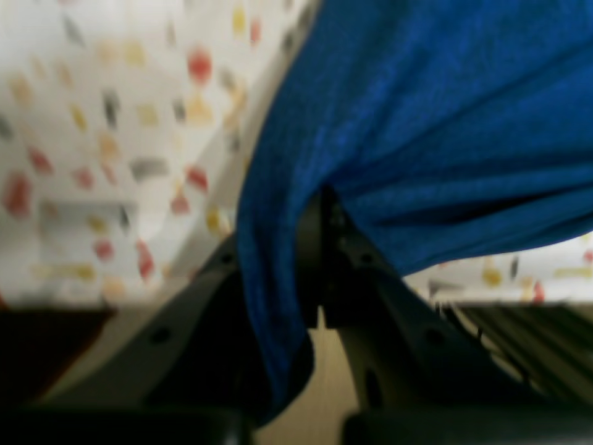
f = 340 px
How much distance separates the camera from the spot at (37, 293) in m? 0.171 m.
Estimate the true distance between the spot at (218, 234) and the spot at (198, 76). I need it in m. 0.085 m.
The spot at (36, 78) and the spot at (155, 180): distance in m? 0.069 m.
